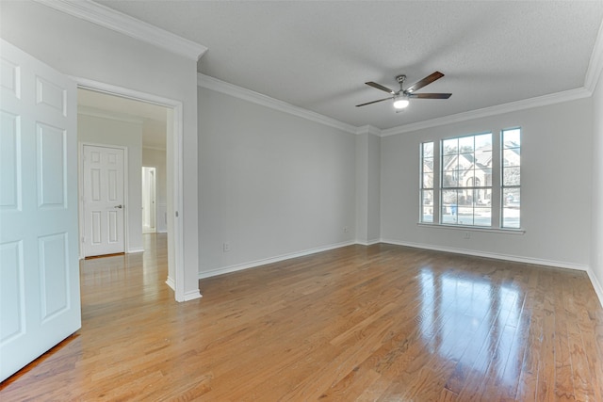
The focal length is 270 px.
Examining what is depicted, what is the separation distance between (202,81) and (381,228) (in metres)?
4.99

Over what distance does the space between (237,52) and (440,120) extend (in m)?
4.33

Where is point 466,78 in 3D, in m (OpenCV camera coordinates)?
(2.23, -1.65, 3.59)

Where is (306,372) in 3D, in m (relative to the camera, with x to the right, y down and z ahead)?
(0.03, 1.12, 1.74)

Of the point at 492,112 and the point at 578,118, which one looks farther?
the point at 492,112

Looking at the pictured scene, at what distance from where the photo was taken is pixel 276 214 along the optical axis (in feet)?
15.1

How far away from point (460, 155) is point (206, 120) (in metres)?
4.81

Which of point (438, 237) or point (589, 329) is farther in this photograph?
point (438, 237)

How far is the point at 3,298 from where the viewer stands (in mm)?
1627

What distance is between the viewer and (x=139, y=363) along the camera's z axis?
5.90 feet

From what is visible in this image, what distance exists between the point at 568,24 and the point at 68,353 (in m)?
4.96

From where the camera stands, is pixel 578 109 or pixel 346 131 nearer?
pixel 578 109

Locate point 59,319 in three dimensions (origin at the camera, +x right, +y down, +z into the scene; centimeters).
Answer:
(-182, 90, 201)

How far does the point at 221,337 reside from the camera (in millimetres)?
2154

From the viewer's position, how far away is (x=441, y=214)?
5629 millimetres

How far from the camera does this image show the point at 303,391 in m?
1.57

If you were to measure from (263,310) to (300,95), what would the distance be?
10.6 feet

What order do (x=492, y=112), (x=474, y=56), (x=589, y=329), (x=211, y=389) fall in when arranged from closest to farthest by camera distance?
(x=211, y=389)
(x=589, y=329)
(x=474, y=56)
(x=492, y=112)

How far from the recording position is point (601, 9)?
7.41 ft

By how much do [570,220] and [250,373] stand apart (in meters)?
5.17

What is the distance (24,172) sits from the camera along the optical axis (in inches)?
68.6

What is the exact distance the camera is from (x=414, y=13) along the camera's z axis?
91.0 inches

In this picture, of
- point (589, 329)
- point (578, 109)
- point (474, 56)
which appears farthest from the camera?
point (578, 109)
